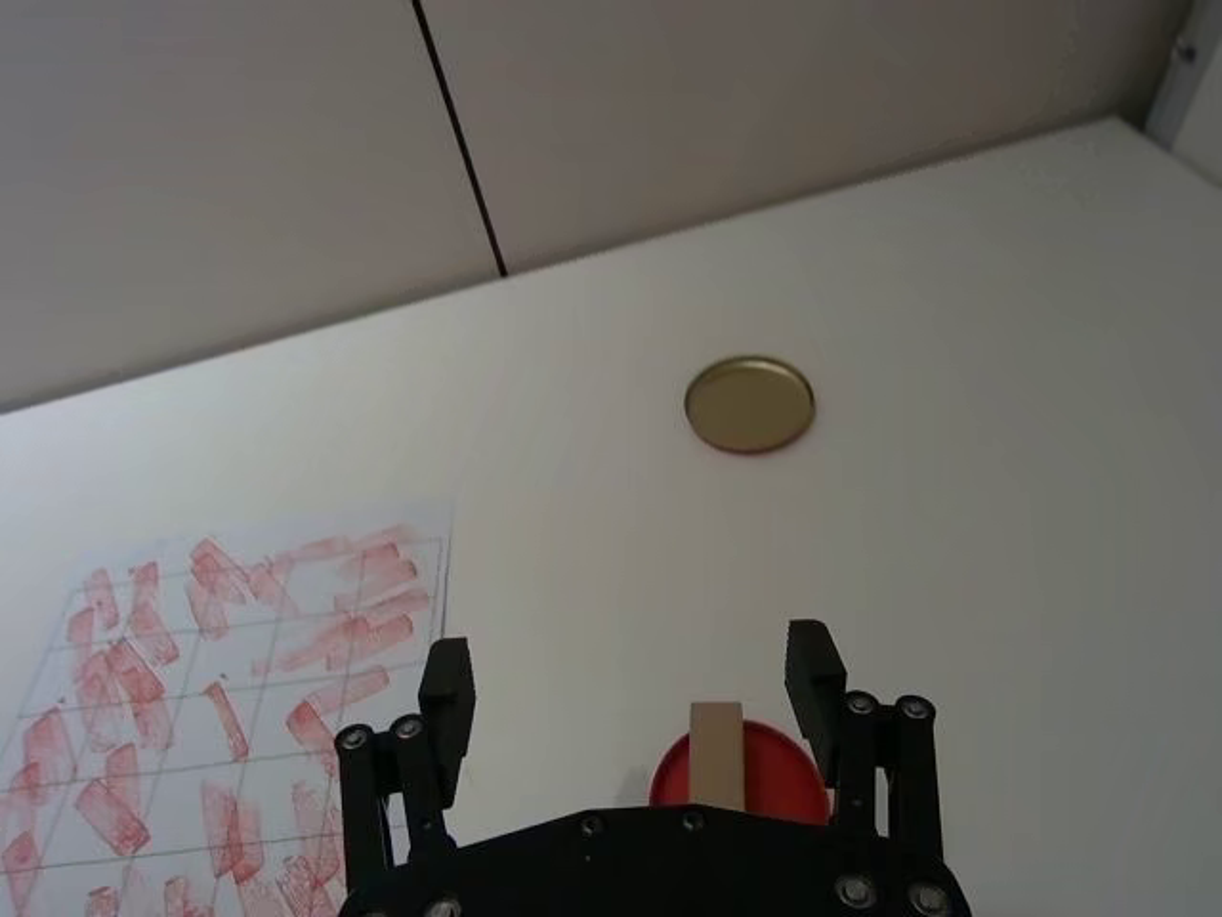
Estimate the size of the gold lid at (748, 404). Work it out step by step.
Real size ≈ 6.6 cm
Edge pixels: (684, 404), (814, 404)
Size in the image = 814 - 684 = 130 px
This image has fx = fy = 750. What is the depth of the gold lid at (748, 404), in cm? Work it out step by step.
Depth = focal length · real size / size in the image = 750 · 6.6 / 130 = 38.1 cm
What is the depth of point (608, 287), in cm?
46.6
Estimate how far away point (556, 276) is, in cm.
48.0
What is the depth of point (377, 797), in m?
0.138
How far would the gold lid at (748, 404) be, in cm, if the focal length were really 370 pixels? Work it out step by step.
Depth = focal length · real size / size in the image = 370 · 6.6 / 130 = 18.8 cm
